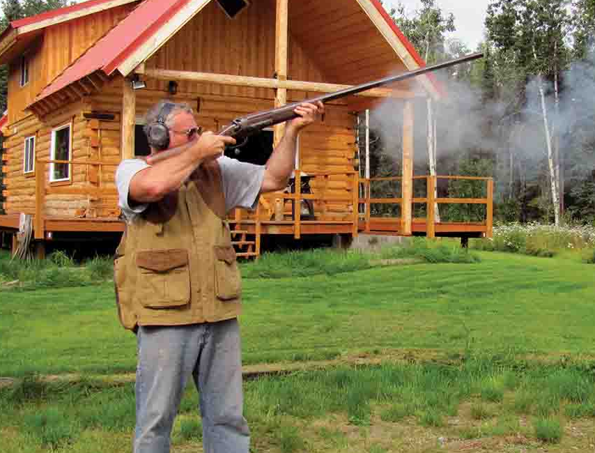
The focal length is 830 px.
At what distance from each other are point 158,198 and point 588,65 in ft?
141

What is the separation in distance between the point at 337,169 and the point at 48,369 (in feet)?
38.8

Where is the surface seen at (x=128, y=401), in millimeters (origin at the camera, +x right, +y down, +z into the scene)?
(-1065, 1106, 5379)

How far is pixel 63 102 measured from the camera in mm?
16492

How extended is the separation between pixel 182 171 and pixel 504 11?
135 ft

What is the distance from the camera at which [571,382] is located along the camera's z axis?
5.77 meters

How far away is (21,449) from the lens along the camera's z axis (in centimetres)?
456

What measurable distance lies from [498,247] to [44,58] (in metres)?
11.6

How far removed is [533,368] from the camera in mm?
6355

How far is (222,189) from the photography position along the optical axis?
3.78m

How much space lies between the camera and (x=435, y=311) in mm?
9039

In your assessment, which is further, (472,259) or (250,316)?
(472,259)

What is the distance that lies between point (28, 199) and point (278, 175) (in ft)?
55.2

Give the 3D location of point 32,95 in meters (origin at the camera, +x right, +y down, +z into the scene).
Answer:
(-6.04, -2.99, 19.29)

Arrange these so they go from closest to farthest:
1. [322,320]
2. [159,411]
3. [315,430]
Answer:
[159,411] → [315,430] → [322,320]

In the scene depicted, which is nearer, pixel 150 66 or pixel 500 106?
pixel 150 66

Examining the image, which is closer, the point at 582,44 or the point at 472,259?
the point at 472,259

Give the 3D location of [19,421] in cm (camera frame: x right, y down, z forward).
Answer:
(-164, 115, 507)

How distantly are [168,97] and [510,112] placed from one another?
34.7 metres

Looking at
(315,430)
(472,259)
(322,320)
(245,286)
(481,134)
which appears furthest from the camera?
(481,134)

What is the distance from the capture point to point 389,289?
34.5ft

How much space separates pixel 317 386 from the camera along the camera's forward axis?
581 cm

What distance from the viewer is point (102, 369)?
636cm
